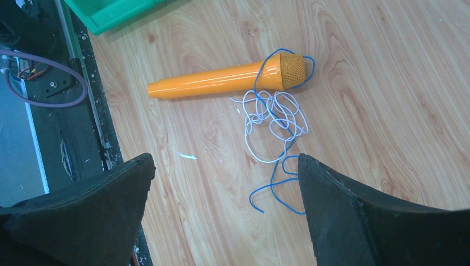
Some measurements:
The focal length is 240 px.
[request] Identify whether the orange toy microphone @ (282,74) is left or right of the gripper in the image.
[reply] right
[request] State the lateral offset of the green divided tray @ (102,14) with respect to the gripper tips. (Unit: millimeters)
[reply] left by 204 mm
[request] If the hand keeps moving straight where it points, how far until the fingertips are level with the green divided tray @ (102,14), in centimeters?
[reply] 30.4 cm
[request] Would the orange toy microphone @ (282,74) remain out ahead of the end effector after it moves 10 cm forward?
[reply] yes
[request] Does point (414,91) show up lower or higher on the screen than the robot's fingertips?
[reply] higher
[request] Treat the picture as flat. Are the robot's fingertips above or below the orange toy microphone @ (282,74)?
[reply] below
